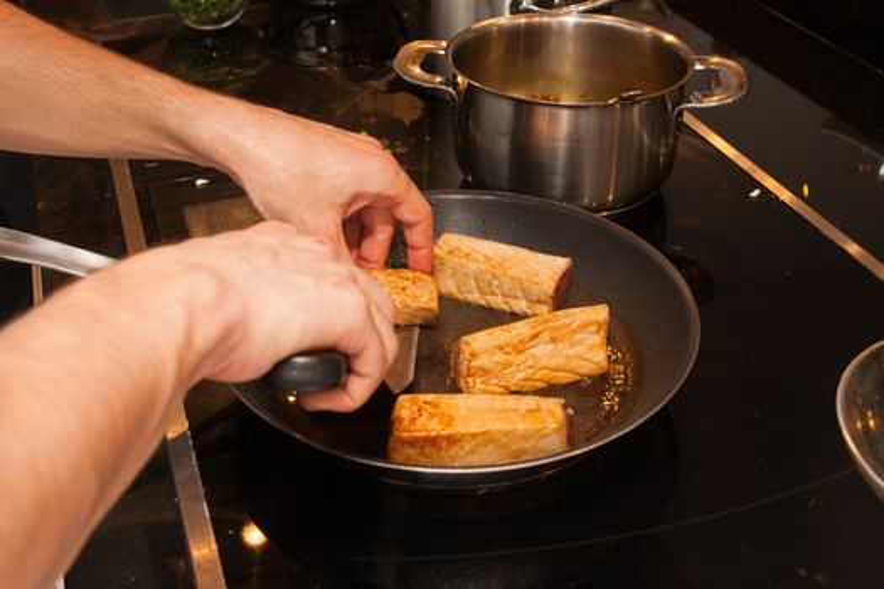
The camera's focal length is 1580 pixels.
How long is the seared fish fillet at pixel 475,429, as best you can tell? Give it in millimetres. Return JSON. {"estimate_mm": 107}
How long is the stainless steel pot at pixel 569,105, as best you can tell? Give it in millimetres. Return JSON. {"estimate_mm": 256}
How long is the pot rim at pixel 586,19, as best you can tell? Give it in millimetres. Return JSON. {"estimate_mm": 186}
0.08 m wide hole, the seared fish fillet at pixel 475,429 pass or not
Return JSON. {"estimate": true}
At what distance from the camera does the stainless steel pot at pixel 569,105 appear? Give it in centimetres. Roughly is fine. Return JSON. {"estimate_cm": 111}
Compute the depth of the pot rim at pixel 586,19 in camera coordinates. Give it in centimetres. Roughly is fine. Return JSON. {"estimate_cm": 123}
